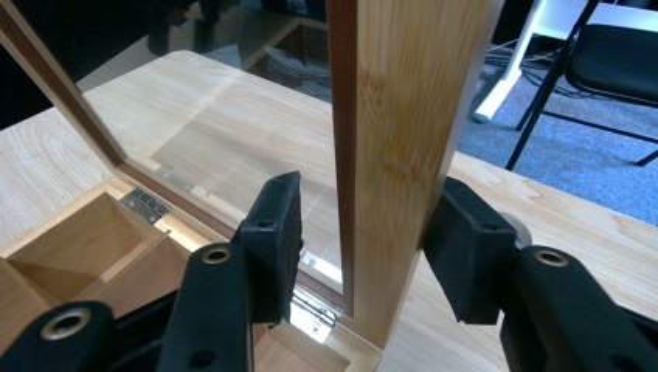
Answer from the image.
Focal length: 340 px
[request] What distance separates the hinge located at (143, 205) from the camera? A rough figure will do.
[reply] 24 cm
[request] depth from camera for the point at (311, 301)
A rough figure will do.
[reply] 18 cm
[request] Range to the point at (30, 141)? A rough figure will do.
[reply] 40 cm
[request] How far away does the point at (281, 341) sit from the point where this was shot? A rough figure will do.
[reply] 22 cm
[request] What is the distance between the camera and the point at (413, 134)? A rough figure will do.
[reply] 6 cm
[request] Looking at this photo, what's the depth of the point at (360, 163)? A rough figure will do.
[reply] 7 cm
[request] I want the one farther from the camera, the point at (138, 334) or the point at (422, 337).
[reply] the point at (422, 337)
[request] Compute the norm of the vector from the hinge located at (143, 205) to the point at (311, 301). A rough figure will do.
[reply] 14 cm
